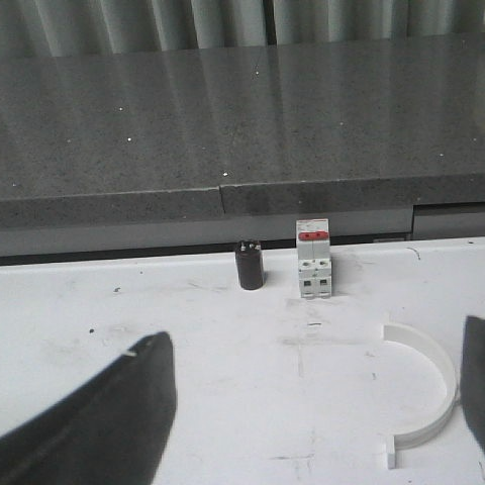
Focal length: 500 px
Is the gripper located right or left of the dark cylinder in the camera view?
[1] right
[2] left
[1] right
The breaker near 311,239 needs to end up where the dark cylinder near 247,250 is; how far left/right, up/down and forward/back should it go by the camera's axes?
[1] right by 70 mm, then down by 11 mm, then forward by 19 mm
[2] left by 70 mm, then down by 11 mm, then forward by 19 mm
[2] left by 70 mm, then down by 11 mm, then forward by 19 mm
